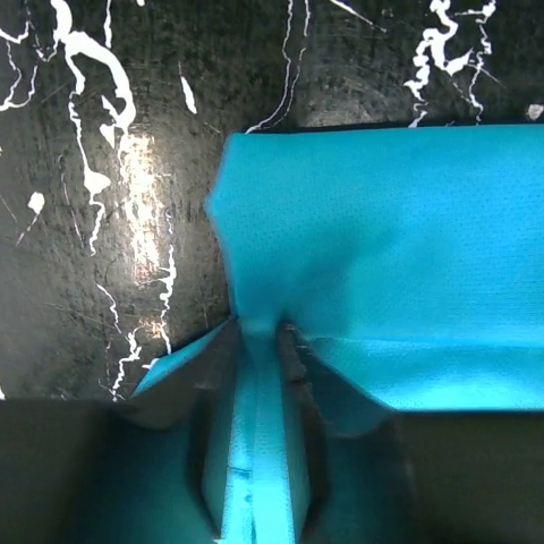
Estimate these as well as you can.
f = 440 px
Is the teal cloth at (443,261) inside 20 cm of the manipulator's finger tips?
Yes.

